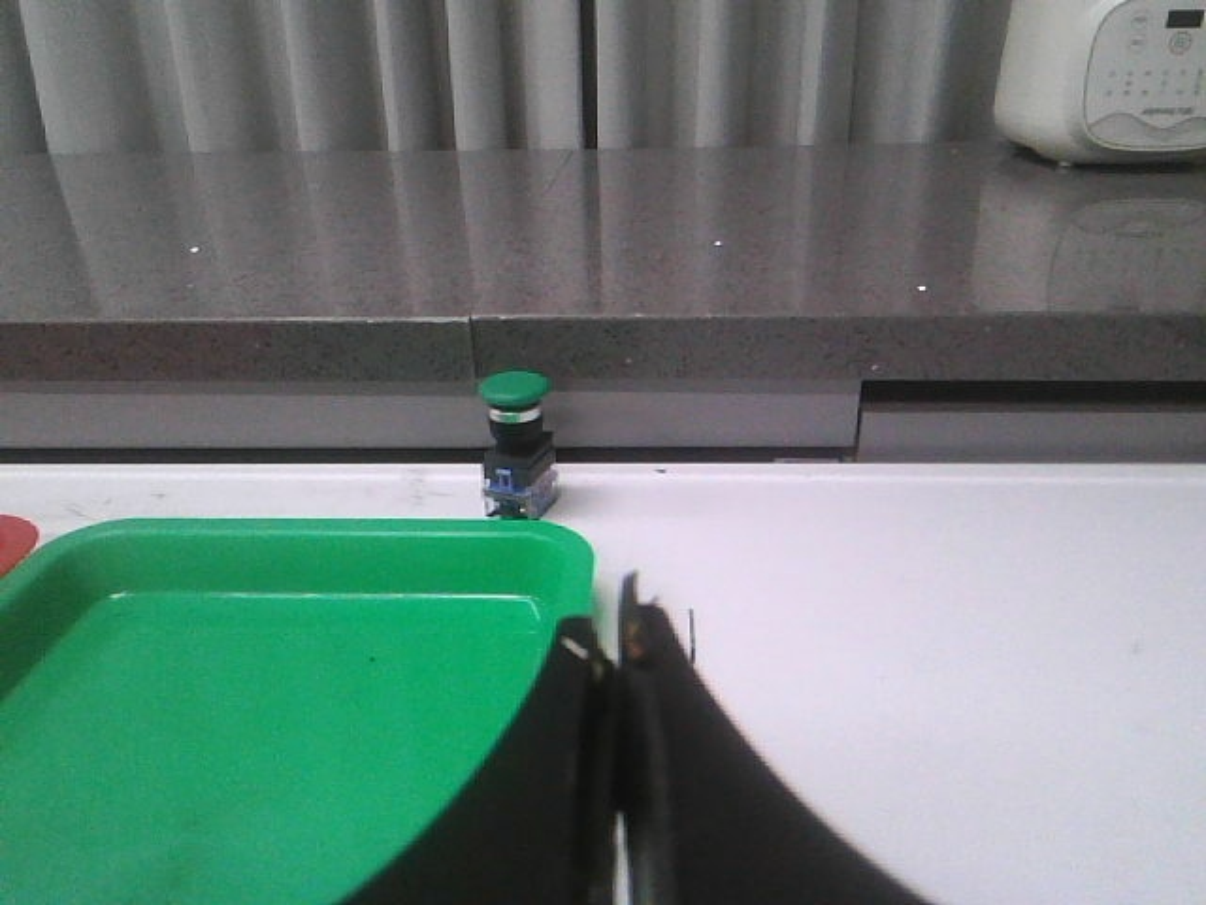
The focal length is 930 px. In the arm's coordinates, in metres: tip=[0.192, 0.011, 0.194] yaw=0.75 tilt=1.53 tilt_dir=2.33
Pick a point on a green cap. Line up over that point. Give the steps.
Green cap: pixel (509, 387)
Where the gripper would land: below the picture
Error right in the picture ≈ -0.060 m
Error up in the picture ≈ 0.361 m
Picture right, in the arm's axes = (cos(yaw), sin(yaw)) = (cos(0.75), sin(0.75)) = (0.732, 0.682)
Picture up, in the arm's axes = (-sin(yaw), cos(yaw)) = (-0.682, 0.732)
Move = error right · picture right + error up · picture up = -0.060 · (0.732, 0.682) + 0.361 · (-0.682, 0.732) = (-0.290, 0.223) m
New position = tip + move = (0.192, 0.011) + (-0.290, 0.223) = (-0.098, 0.234) m
Length of the move = √((-0.290)² + 0.223²) = 0.366 m
Lined up before moving (within 0.02 m)? 0.366 ≥ 0.02, so no
